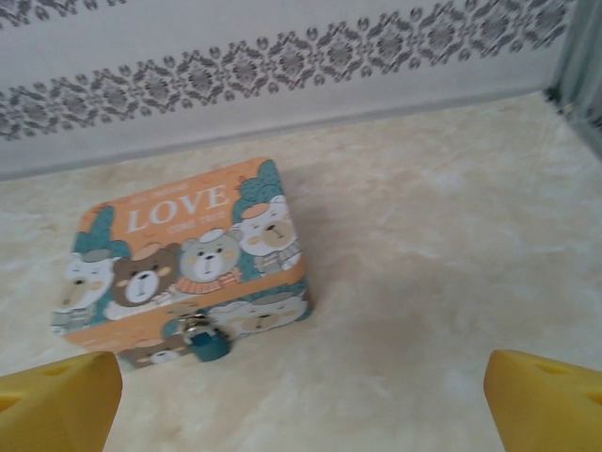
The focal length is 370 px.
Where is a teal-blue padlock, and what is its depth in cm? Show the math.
Location: (208, 343)
Edges: (190, 347), (214, 326)
Apparent size = √((214 − 190)² + (347 − 326)²) = 32 px
Physical size ≈ 2.3 cm
Depth = focal length × physical size ÷ apparent size = 370 × 2.3 ÷ 32 = 26.6 cm
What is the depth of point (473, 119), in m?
0.43
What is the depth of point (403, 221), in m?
0.35
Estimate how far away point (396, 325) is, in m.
0.28
